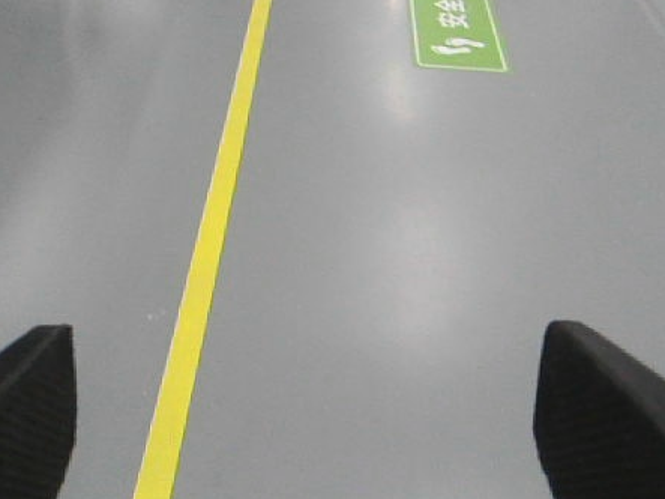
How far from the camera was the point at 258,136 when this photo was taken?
1.850 metres

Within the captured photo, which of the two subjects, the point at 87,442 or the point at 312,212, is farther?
the point at 312,212

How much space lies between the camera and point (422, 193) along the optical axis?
174.2 cm

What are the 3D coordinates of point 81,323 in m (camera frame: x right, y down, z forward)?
(-0.464, 0.137, 1.383)

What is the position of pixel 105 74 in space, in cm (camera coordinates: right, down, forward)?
(-62.3, -48.1, 200.0)

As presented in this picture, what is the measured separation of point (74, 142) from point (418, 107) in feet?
2.950

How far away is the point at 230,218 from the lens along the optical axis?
1.620 meters

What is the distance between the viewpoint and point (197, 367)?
4.385ft

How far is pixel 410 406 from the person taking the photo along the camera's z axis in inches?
51.98

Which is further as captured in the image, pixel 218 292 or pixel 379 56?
pixel 379 56

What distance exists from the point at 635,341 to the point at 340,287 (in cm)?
57.7

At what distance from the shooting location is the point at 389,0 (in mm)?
2462

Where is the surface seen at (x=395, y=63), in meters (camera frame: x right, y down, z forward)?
(0.186, -0.547, 2.162)

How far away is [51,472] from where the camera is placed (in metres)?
0.114

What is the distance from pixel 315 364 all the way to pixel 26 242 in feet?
2.152

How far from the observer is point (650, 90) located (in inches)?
85.60

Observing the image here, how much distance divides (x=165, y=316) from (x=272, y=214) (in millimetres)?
359

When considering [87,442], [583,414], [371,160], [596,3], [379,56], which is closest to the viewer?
[583,414]

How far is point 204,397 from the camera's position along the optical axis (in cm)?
129.5

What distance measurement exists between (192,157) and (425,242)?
595 mm

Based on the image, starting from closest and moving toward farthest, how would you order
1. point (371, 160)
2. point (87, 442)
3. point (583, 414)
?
point (583, 414), point (87, 442), point (371, 160)

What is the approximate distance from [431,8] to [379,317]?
54.62 inches

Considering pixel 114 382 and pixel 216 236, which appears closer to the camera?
pixel 114 382
